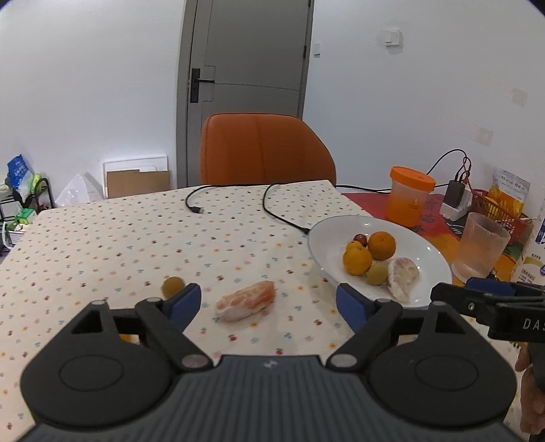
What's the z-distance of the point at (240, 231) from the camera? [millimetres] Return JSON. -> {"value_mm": 395}
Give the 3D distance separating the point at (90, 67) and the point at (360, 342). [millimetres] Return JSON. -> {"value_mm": 1864}
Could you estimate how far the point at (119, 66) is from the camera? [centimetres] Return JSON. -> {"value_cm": 114.9}
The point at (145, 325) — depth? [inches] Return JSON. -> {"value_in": 3.0}
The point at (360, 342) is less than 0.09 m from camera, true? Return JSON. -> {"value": true}
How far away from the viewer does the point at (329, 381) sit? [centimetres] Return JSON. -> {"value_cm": 5.1}
